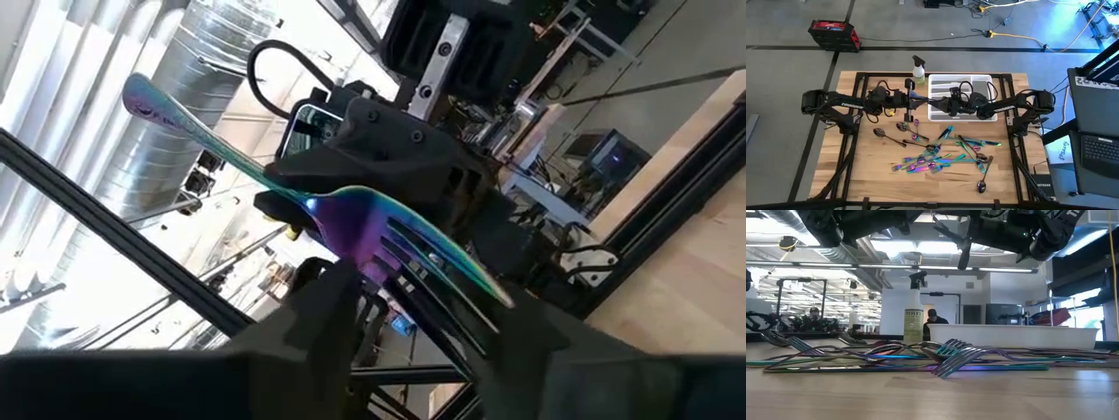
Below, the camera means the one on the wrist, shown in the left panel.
The separation between the fingertips and the rainbow fork seen at (349,221) measures 26 millimetres.
